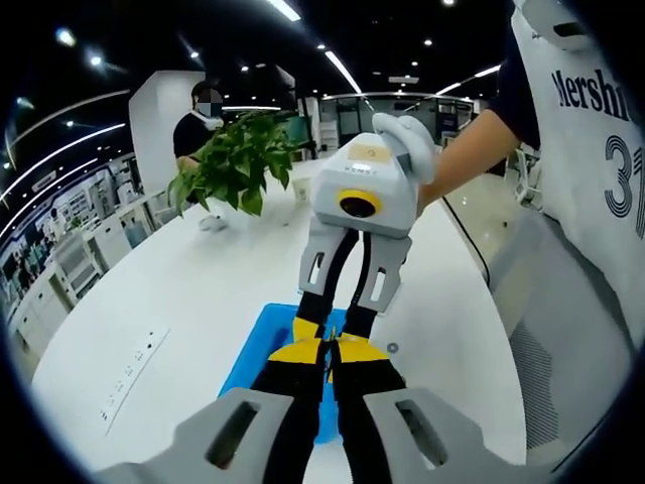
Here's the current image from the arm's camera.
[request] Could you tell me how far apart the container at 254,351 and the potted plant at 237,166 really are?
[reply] 39.6 cm
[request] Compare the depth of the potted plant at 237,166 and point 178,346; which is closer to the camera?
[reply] point 178,346
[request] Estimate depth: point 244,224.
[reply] 65.7 cm
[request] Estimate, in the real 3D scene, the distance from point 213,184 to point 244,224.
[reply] 20.8 cm
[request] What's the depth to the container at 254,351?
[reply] 23.3 cm
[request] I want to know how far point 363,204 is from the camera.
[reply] 12.4 cm
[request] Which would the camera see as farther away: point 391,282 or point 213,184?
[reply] point 213,184
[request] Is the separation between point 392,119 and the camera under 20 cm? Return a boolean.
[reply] true
